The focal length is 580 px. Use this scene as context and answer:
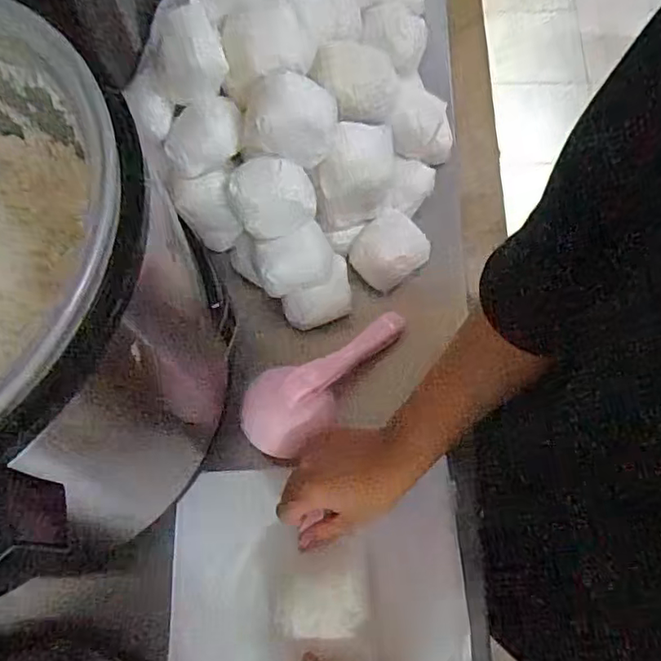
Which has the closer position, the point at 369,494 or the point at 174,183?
the point at 369,494

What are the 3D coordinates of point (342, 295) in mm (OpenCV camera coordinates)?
(13, -37, 635)

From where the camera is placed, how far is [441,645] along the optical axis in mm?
524

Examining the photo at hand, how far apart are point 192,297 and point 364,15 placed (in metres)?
0.390

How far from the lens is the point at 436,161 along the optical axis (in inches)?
27.01

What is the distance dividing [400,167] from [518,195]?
56.34 inches

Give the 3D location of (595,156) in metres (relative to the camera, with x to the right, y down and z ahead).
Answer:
(0.154, -0.101, 0.349)

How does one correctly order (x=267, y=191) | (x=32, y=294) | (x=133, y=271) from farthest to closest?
(x=267, y=191)
(x=133, y=271)
(x=32, y=294)

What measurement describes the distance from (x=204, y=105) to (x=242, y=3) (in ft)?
0.314

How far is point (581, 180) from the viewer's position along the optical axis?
1.183 ft

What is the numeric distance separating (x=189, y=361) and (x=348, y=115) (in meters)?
0.292

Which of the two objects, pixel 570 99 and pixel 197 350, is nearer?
pixel 197 350

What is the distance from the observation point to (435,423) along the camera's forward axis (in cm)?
49.4

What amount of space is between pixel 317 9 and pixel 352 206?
0.198 meters

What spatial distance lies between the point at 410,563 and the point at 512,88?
160.0 cm

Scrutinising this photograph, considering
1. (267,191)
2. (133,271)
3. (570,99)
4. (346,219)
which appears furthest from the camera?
(570,99)

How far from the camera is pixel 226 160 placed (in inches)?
23.30

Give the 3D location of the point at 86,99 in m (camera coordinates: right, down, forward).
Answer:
(-0.143, -0.135, 0.348)

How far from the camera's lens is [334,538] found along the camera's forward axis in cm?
52.8

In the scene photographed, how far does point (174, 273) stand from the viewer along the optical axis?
1.671ft

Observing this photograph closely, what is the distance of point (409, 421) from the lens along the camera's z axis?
19.77 inches

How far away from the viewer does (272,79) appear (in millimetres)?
536

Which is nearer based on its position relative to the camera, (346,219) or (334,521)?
(334,521)
